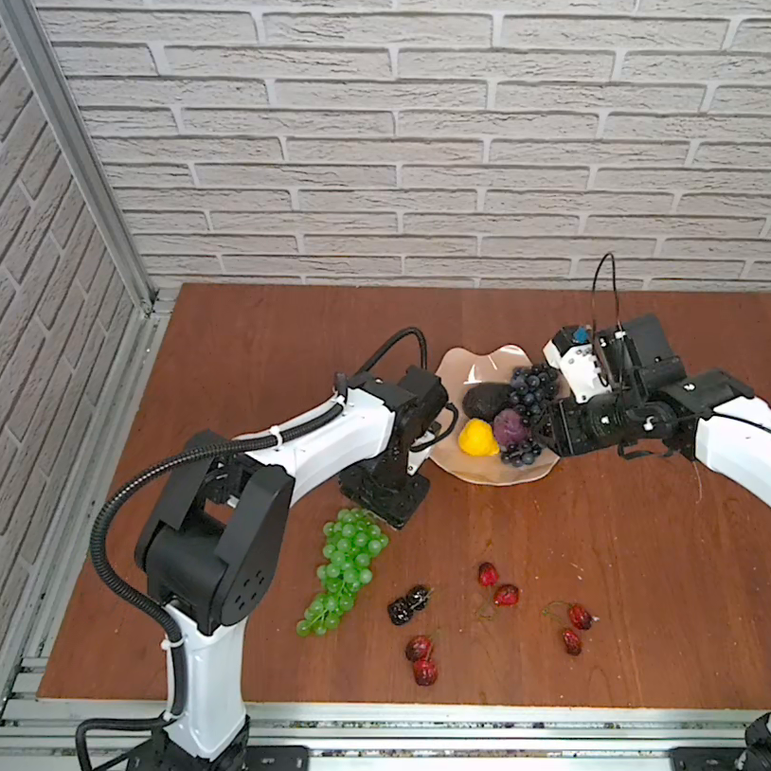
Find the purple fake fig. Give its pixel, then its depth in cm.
(509, 426), 100.1 cm
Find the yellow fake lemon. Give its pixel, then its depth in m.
(476, 436), 0.999 m
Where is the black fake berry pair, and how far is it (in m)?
(401, 610), 0.861 m
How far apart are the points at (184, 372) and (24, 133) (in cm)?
40.9
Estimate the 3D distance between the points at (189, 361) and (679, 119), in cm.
86.3
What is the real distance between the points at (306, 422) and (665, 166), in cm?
76.6
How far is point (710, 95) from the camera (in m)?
1.002
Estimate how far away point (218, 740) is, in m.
0.628
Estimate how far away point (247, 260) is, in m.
1.227
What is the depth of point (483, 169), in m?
1.091
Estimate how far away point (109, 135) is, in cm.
103.7
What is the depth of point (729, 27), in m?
0.921
